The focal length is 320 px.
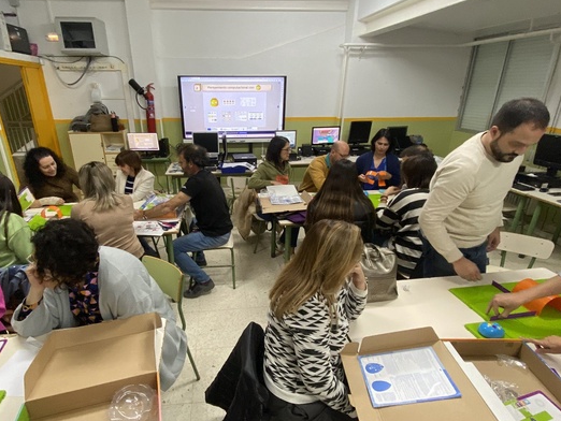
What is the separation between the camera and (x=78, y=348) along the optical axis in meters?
1.20

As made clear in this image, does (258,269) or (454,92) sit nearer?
(258,269)

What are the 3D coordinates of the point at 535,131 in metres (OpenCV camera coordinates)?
(1.12, -0.35, 1.56)

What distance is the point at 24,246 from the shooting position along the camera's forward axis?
6.35 feet

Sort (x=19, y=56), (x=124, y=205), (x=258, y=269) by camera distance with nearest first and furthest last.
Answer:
(x=124, y=205) → (x=258, y=269) → (x=19, y=56)

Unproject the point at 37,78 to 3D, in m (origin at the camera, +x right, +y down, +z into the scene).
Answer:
(-3.72, -2.00, 4.59)

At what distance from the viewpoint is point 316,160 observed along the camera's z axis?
3.70 m

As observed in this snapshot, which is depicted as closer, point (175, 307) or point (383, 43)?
point (175, 307)

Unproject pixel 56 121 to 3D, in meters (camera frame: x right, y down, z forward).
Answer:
(-3.67, -1.44, 4.94)

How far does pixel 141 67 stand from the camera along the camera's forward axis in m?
4.82

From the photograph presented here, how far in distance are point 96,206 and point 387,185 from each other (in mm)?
2953

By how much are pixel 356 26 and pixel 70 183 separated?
4.63 meters

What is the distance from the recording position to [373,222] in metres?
2.52

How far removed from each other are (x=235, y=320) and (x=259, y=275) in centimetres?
73

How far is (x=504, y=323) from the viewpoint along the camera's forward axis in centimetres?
146

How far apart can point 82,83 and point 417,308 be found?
5530 mm

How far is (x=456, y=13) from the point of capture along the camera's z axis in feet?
13.2

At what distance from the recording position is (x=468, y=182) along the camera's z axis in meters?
1.66

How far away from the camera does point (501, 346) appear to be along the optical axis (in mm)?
1285

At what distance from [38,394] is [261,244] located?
3025 millimetres

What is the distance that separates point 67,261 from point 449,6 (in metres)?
3.94

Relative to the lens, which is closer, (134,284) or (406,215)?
(134,284)

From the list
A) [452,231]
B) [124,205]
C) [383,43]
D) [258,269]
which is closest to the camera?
[452,231]
